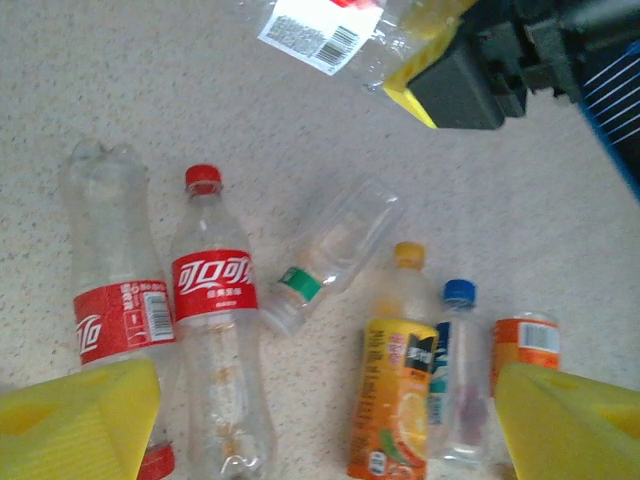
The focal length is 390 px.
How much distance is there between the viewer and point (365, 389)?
313 mm

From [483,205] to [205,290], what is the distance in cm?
36.0

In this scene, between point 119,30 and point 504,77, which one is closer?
point 504,77

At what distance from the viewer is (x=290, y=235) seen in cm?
38.0

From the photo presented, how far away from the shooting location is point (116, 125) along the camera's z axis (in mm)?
360

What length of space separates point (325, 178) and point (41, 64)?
11.31 inches

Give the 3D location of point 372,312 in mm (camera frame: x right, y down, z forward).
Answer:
(47, 66, 352)

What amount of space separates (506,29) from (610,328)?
1.538 ft

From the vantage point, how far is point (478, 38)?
17.3cm

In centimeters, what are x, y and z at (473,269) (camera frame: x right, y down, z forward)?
(17.4, 3.4, 44.0)

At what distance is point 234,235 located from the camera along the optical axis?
30.3 cm

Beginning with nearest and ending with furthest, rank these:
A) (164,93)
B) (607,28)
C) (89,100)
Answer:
(607,28) → (89,100) → (164,93)

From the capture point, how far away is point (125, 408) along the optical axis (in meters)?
0.080

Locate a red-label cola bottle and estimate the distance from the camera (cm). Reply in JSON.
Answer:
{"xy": [212, 331], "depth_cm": 27.3}

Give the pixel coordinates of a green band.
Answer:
(300,284)

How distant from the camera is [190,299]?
275 mm

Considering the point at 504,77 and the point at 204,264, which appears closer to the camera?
the point at 504,77

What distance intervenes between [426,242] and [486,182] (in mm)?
139

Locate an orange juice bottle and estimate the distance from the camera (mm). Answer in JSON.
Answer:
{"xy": [400, 371], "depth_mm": 306}

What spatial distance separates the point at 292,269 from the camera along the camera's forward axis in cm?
32.8
